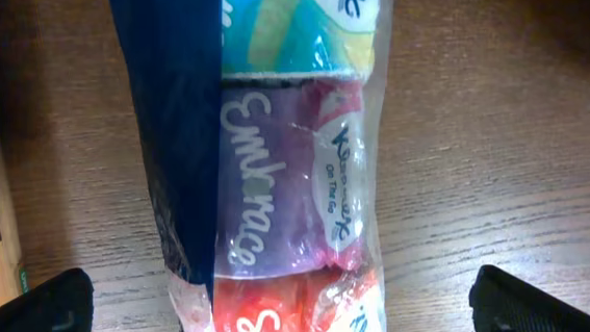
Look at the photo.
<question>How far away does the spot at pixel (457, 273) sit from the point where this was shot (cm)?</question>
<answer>16.4 cm</answer>
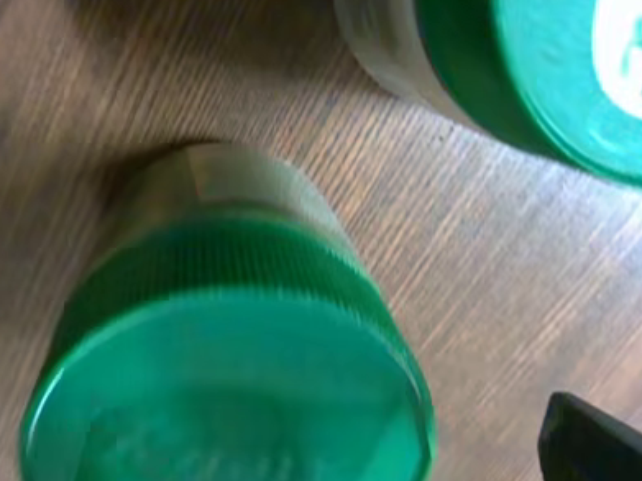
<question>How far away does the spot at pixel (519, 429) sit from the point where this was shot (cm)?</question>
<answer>21.4 cm</answer>
